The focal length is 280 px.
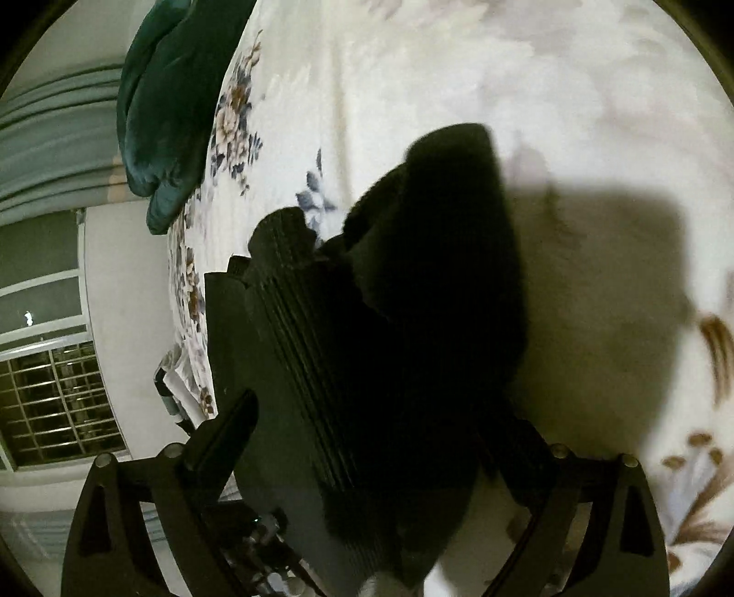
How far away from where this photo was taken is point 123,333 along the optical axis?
931 millimetres

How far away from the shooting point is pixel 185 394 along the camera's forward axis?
2.193 feet

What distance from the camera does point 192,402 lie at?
667 millimetres

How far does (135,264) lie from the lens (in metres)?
0.973

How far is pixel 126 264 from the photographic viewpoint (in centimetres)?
94.2

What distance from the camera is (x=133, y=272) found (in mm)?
969

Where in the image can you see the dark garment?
(413, 299)

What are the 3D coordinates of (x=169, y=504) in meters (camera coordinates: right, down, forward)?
(-0.046, 0.045, 0.042)

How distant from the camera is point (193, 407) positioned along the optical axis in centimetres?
66.1

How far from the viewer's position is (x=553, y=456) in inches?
2.33

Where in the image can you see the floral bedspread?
(436, 69)

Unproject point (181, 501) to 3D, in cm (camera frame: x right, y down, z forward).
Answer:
(-4.3, 4.5, 4.4)
